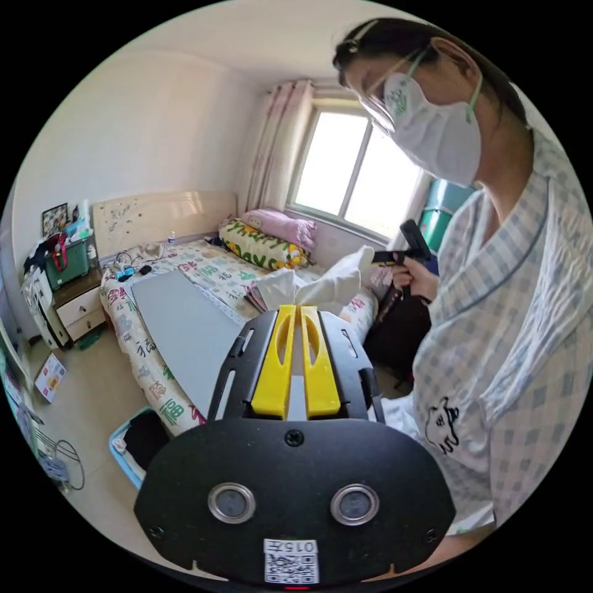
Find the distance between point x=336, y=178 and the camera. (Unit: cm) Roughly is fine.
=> 158 cm
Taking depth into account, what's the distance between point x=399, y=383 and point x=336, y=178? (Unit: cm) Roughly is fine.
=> 219 cm
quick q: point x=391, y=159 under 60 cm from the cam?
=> nope
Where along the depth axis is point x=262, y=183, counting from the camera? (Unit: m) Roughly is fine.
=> 1.74 m
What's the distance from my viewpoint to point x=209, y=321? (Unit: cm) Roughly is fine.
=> 84 cm
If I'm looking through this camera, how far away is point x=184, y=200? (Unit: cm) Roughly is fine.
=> 149 cm
